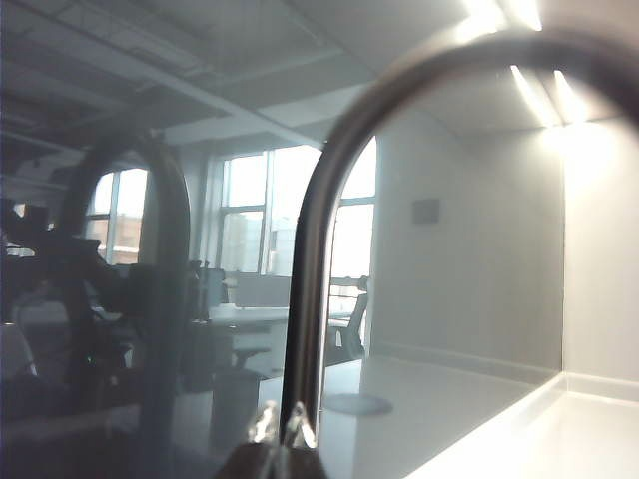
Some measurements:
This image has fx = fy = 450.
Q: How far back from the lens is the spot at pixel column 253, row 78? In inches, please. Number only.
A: 13.3
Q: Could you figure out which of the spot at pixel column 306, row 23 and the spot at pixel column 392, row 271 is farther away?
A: spot at pixel column 392, row 271
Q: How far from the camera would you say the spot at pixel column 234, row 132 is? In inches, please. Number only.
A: 12.7
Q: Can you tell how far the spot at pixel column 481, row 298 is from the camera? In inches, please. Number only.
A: 29.6
